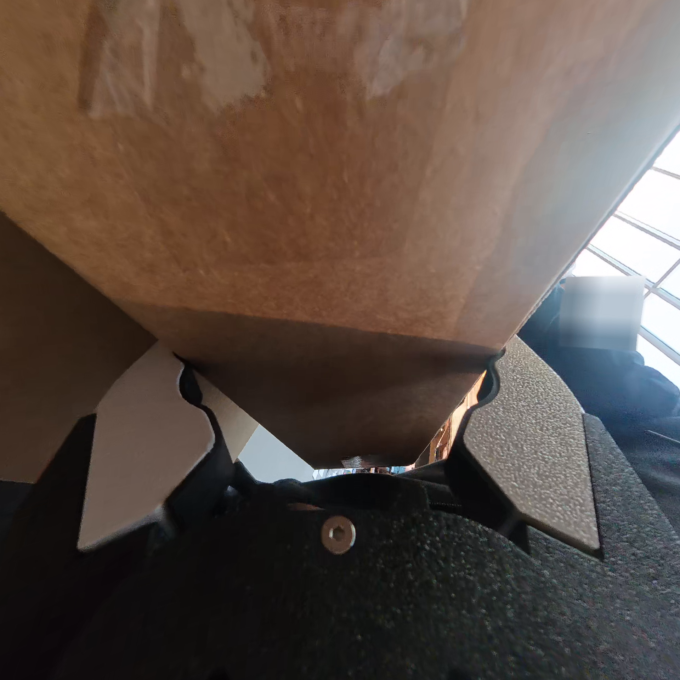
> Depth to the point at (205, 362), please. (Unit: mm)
99 mm
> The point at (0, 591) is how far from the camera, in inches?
1.8 in
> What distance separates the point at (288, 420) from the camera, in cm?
14.2 cm
